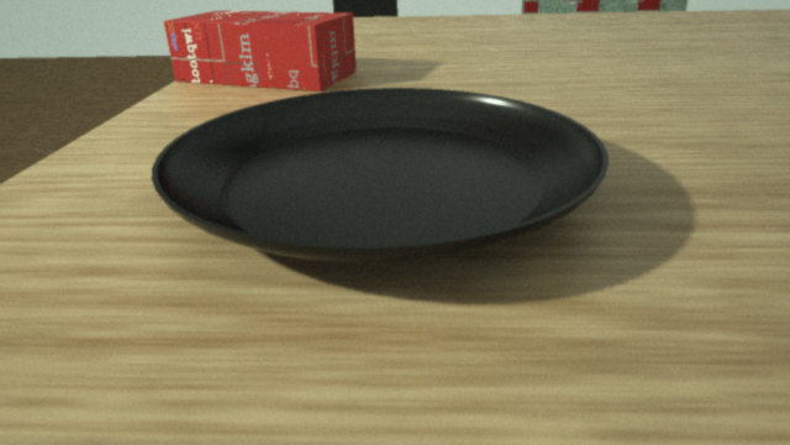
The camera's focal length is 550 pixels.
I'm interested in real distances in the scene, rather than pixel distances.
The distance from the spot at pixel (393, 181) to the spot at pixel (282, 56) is 22.7 cm.
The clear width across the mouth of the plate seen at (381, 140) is 19.8 cm.
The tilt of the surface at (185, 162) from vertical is 50°.
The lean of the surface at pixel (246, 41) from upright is 0°.
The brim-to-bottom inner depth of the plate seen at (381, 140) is 1.8 cm.
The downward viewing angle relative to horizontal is 27°.
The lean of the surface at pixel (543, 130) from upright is 51°.
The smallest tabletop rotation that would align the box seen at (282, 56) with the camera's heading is 70°.
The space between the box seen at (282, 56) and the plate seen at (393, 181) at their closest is 9.7 cm.
